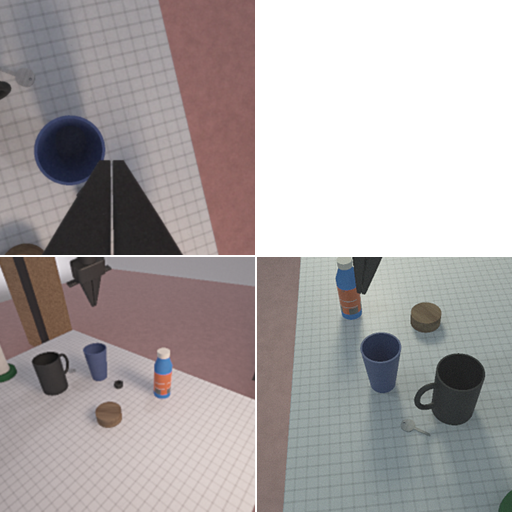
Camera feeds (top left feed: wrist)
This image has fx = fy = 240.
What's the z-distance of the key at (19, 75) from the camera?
Approximately 31.0 cm.

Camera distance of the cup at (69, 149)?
32.8 cm from the camera.

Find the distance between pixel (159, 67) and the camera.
35.8 cm or so.

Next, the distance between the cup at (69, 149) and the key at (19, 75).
Straight line: 11.8 cm.

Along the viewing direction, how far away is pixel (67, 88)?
Approximately 32.8 cm.

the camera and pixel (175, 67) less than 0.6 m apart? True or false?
false

